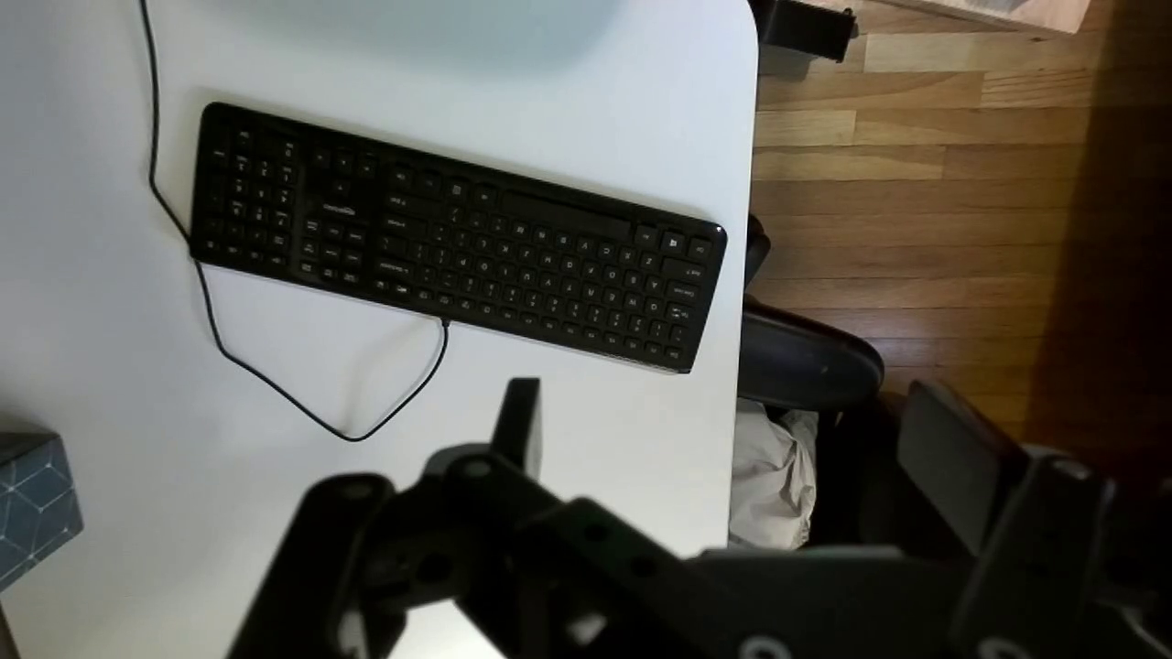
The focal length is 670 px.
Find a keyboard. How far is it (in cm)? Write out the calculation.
Pixel: (343, 213)
Edge pixels: (195, 178), (710, 302)
Span in the image = √((710 − 195)² + (302 − 178)²) = 530 px
True span ≈ 45.0 cm
Depth = focal length × true span / span in the image = 670 × 45.0 / 530 = 56.9 cm
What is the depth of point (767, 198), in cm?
127.6
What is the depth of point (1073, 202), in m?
1.243
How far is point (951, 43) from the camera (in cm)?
117.4
